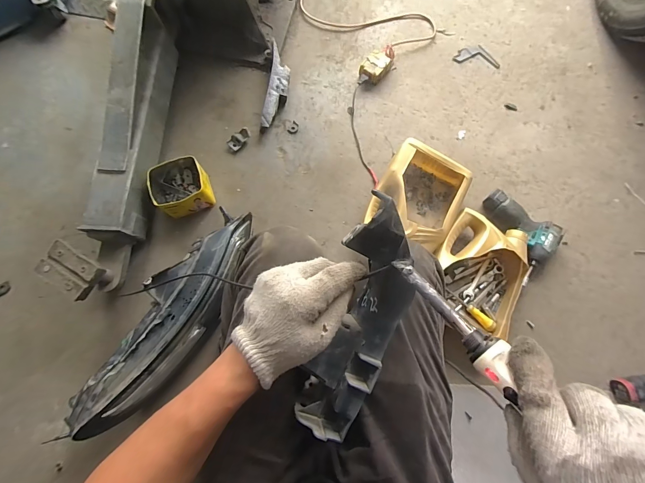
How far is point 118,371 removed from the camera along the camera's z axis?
622 mm

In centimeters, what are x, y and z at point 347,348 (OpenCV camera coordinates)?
(2.7, 11.4, 33.3)

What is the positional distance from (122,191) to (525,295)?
1.045 metres

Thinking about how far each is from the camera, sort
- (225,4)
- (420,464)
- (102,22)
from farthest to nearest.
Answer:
(102,22) → (225,4) → (420,464)

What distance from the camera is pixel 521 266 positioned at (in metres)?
0.779

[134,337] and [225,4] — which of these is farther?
[225,4]

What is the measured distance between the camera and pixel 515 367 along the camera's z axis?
0.216 metres

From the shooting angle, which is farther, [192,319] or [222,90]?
[222,90]

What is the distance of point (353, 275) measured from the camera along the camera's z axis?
28.8 cm

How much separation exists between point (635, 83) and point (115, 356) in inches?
63.48

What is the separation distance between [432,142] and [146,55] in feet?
2.704

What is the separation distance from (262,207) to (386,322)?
618 millimetres

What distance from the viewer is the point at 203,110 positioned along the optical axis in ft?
3.044

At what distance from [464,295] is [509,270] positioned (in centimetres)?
13.6

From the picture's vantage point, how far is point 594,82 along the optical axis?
96.8cm

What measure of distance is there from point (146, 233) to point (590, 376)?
118.3cm

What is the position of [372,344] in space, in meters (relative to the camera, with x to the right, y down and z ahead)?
(0.050, 0.104, 0.314)

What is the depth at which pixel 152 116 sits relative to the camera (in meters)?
0.845

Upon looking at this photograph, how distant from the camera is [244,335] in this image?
28.3cm

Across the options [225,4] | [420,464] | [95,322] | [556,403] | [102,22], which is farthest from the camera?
[102,22]

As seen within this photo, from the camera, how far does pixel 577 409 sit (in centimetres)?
18.2

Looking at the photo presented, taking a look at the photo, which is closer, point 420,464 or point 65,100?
point 420,464

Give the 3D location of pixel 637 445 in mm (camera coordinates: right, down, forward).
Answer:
(158, 103, 157)
